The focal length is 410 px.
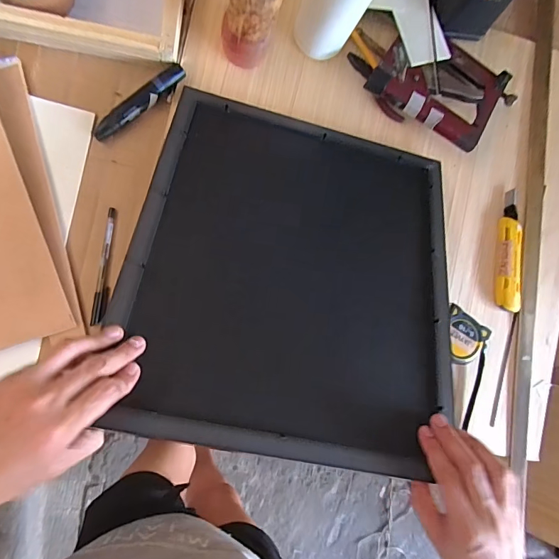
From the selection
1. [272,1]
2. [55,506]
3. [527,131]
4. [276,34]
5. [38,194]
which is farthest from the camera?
[55,506]

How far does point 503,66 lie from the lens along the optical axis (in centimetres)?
59.2

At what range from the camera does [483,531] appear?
1.133 feet

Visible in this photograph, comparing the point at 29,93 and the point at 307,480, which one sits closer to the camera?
the point at 29,93

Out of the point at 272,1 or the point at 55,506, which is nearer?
the point at 272,1

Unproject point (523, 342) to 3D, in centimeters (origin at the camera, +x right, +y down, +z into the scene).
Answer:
(34.7, 8.9, 58.8)

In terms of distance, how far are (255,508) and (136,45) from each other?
1301mm

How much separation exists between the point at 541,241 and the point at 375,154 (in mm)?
287

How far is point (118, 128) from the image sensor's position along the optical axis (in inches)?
19.57

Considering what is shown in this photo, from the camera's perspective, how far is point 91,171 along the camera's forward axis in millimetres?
502

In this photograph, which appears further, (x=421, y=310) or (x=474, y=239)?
(x=474, y=239)

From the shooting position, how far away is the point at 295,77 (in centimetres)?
54.4

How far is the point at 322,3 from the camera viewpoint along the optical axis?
456 millimetres

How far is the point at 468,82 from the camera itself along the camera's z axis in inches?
22.34

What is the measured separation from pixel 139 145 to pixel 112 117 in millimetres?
42

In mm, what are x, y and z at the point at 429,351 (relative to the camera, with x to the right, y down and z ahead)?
(156, 75, 431)

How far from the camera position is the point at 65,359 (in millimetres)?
303

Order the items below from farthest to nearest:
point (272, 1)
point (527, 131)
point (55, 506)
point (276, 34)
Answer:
point (55, 506) → point (527, 131) → point (276, 34) → point (272, 1)

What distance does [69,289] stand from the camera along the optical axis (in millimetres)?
487

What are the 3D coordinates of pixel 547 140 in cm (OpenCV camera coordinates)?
(39.0, -20.1, 60.8)

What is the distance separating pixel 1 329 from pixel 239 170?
0.338 meters

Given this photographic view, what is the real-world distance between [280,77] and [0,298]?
0.440 meters

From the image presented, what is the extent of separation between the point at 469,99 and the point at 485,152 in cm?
7.7
